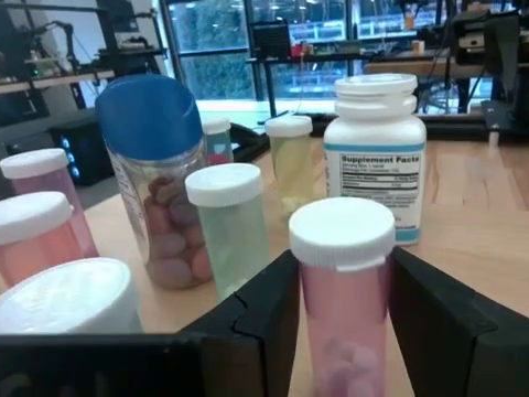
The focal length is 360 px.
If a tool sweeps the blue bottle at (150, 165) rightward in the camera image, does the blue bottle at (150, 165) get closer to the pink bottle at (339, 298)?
Yes.

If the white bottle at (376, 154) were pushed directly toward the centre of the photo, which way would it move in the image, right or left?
Left.

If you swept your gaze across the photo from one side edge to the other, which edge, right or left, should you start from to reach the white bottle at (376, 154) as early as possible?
Right.

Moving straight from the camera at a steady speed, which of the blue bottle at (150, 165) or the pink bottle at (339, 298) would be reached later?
The blue bottle.

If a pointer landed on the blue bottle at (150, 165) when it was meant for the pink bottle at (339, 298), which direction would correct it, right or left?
Right.

